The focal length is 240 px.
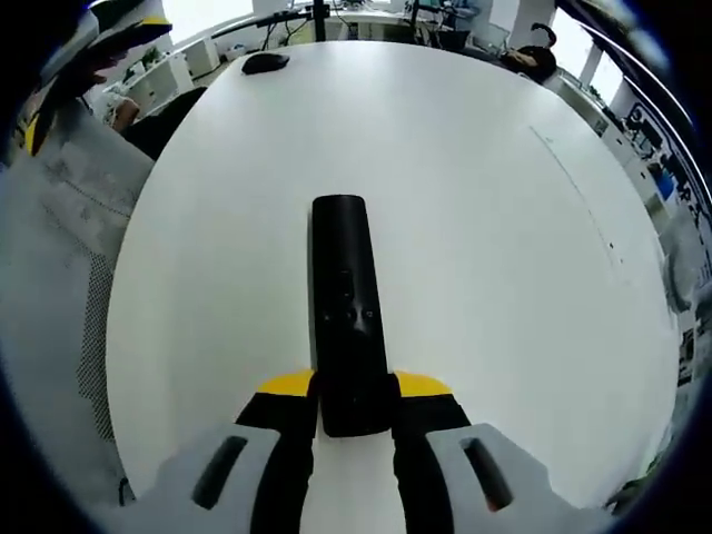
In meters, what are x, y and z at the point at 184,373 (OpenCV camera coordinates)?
(-0.119, 0.074, 0.119)

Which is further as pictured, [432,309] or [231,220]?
[231,220]

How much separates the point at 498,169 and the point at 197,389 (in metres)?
0.330

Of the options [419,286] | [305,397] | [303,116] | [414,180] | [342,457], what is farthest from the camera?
[303,116]

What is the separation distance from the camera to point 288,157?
7.71 inches

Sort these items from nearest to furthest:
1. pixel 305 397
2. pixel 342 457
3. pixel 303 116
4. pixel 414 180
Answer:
1. pixel 305 397
2. pixel 342 457
3. pixel 414 180
4. pixel 303 116

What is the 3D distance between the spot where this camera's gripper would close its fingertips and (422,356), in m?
0.030

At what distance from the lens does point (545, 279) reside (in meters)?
0.150

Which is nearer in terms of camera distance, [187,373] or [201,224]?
[187,373]

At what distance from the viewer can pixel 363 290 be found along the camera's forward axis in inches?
5.36

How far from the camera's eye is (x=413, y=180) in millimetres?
185

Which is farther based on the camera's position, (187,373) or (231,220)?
(231,220)

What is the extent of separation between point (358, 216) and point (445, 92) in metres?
0.301

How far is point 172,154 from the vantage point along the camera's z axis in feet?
0.698

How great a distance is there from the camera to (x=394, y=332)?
0.446 ft

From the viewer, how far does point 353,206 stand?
15.7cm

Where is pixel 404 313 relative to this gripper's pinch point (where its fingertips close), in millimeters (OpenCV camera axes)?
(20, -27, 13)

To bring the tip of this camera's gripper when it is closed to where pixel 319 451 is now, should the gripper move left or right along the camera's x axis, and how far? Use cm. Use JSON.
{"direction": "left", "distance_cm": 3.2}

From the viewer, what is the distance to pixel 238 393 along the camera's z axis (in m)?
0.118

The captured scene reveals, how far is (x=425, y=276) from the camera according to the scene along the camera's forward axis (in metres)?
0.150

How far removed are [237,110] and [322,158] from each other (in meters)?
0.189

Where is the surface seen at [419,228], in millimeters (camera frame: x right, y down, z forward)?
(48, -28, 165)

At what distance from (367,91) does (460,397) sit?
35.4 cm

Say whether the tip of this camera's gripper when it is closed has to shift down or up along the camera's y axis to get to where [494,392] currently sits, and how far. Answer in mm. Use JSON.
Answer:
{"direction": "down", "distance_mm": 27}

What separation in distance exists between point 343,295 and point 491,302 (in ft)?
0.338

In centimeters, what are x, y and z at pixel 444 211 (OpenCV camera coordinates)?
(7.1, -4.4, 17.2)

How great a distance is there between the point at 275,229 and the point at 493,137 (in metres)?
0.279
